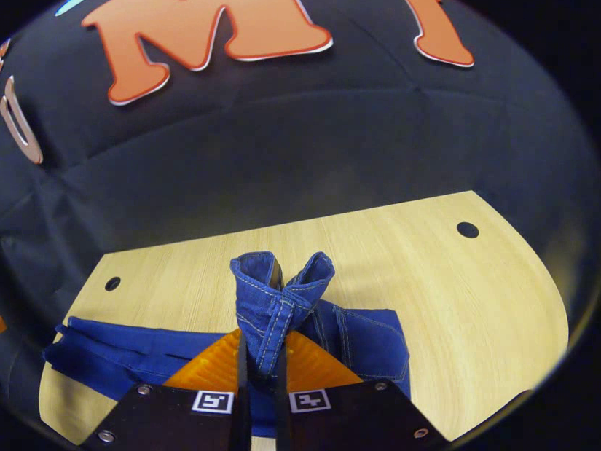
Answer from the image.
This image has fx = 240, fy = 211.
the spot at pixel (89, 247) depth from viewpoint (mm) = 498
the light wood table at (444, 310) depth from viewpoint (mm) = 297
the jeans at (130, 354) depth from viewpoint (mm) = 254
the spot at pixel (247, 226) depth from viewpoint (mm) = 524
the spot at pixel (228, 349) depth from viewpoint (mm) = 104
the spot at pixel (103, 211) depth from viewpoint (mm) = 421
